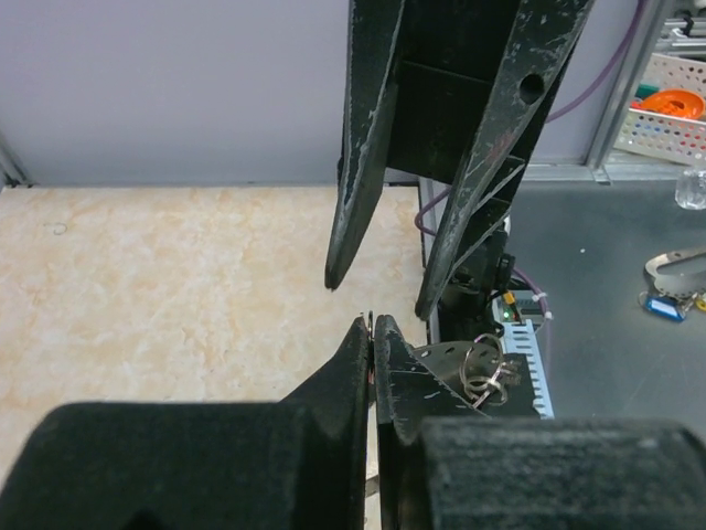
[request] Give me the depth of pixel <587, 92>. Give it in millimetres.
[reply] Roughly 697 millimeters.
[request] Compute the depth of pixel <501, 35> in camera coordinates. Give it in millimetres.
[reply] Roughly 161 millimeters.
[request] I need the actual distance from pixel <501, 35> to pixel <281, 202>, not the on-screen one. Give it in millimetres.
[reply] Roughly 631 millimeters.
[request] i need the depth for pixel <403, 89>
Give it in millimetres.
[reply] Roughly 185 millimeters.
